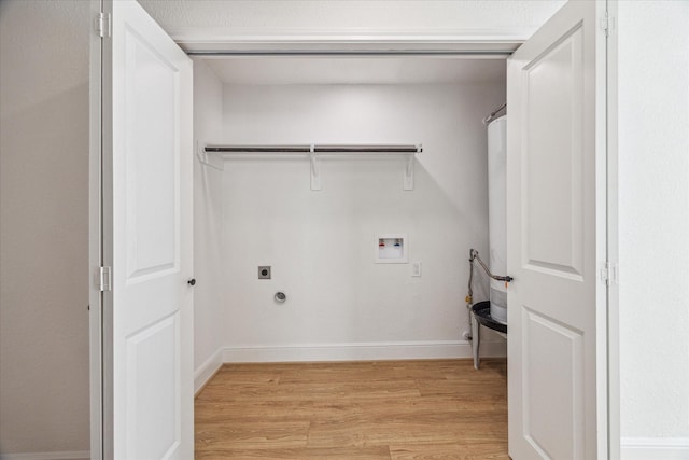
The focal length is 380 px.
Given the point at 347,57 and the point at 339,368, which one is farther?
the point at 339,368

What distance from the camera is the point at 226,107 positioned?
3.15 m

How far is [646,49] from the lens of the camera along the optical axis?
173 cm

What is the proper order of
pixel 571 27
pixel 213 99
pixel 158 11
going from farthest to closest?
pixel 213 99, pixel 158 11, pixel 571 27

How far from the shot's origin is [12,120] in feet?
5.68

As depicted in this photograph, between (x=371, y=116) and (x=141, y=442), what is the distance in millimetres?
2672

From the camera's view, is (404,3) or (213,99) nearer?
(404,3)

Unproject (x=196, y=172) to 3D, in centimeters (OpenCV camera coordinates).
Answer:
(-104, -40, 264)

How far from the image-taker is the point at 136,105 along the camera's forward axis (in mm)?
1347

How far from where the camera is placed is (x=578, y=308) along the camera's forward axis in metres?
1.33

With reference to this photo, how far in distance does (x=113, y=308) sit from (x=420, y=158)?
2547mm

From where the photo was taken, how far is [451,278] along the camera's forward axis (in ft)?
10.5

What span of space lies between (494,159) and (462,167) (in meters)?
0.56

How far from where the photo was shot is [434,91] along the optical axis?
10.4 feet

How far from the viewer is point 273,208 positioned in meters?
3.15

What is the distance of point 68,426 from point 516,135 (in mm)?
2498

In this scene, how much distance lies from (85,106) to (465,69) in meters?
2.51

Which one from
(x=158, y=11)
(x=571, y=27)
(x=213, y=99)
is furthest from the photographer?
(x=213, y=99)

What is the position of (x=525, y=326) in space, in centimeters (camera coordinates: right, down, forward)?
(82, 44, 170)

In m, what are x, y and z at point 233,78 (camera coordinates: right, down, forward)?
(-0.89, -1.22, 3.02)

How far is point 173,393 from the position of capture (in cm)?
165

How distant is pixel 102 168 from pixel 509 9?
1812 mm

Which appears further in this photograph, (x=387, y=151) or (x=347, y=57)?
(x=387, y=151)
